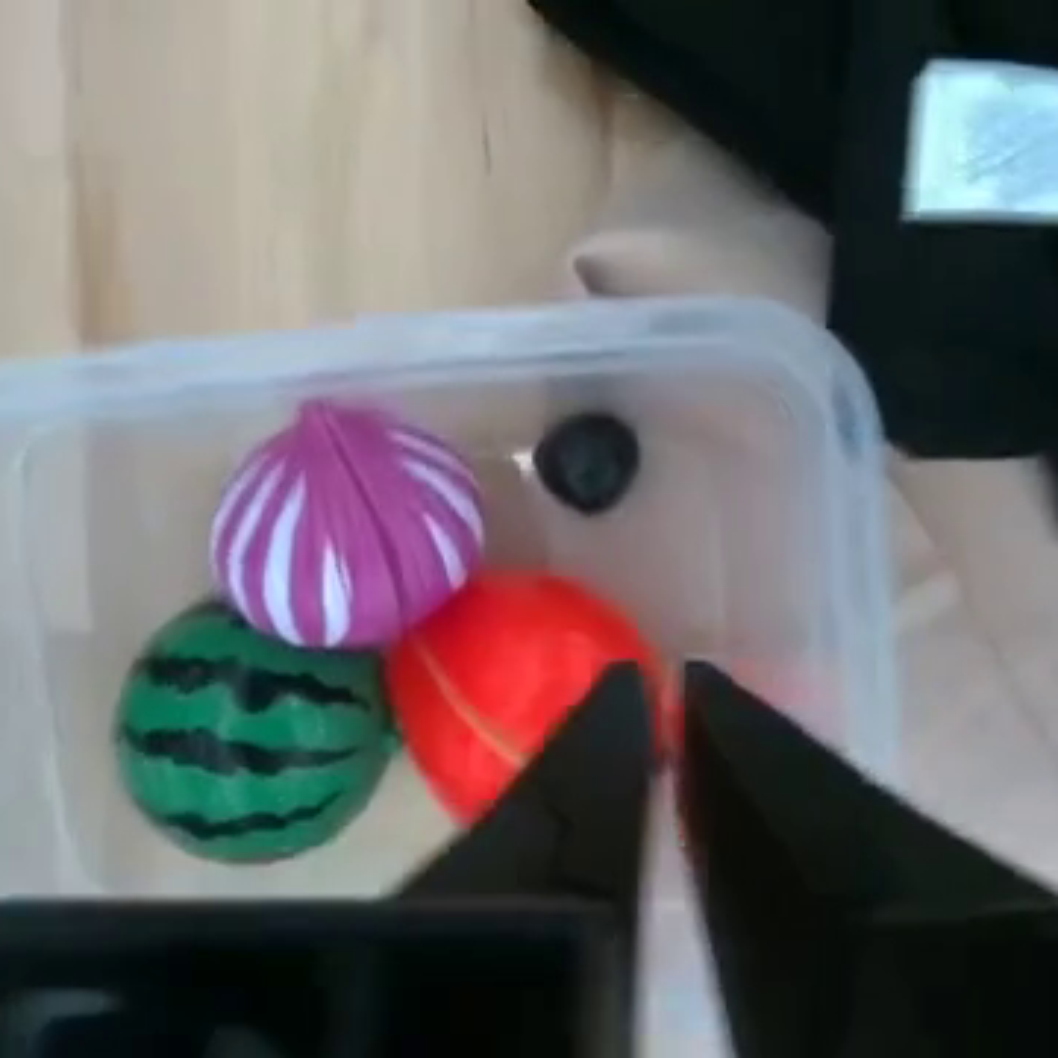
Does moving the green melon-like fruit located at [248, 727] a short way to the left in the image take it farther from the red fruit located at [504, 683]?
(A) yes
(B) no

A

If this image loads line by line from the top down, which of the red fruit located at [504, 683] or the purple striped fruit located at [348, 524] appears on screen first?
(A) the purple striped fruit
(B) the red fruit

A

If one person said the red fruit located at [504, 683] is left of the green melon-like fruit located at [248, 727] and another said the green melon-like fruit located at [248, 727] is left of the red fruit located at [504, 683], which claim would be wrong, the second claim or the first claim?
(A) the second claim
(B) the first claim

B

